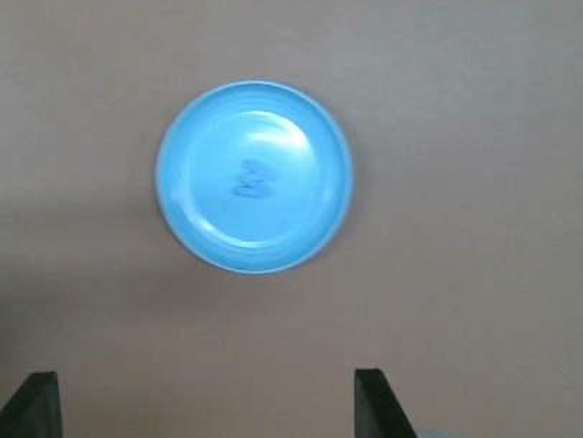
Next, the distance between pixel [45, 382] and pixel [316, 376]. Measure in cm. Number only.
51.0
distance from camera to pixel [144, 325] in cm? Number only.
61.1
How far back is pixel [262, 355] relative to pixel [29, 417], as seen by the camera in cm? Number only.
49.2
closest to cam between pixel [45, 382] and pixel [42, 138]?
pixel [45, 382]
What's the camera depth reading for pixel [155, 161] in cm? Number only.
58.4
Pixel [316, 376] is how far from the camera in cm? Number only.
62.5
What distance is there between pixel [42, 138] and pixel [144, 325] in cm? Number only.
23.3
